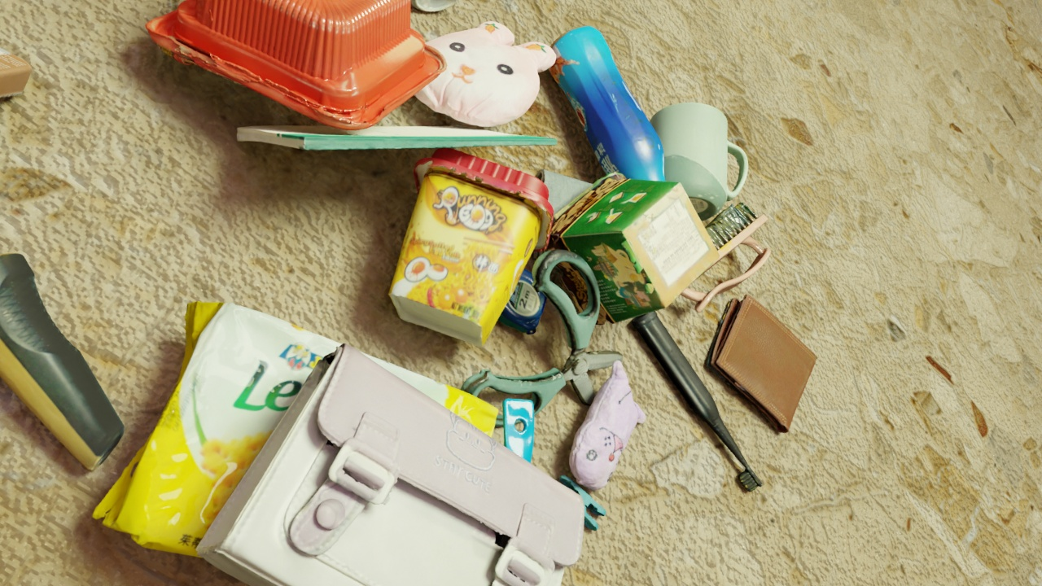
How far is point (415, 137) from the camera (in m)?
0.586
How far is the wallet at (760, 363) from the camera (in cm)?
80.7
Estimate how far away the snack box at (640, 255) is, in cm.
66.6
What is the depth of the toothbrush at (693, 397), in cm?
74.6
